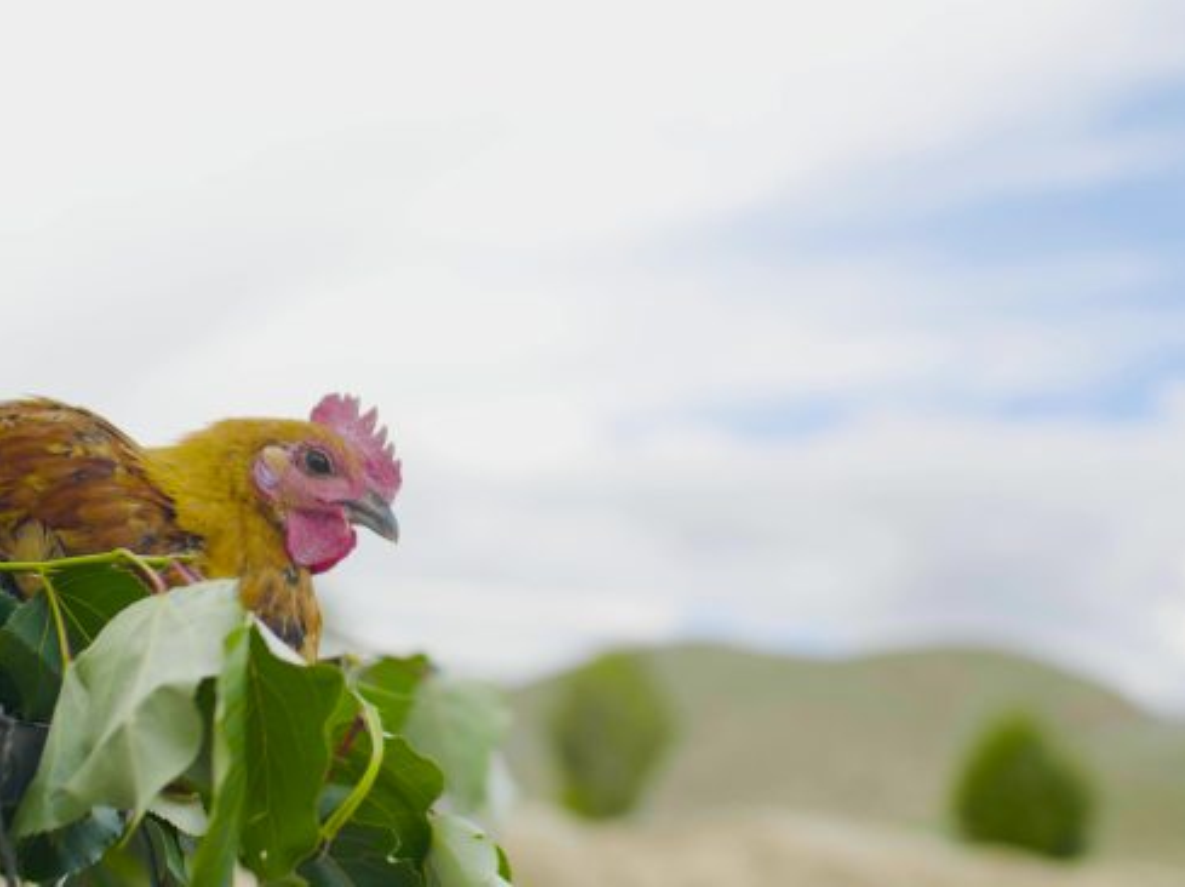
**Question:** Longest side of the green leaf @ [132, 706] — how long? No need to be exact.
**Answer:** 113 mm

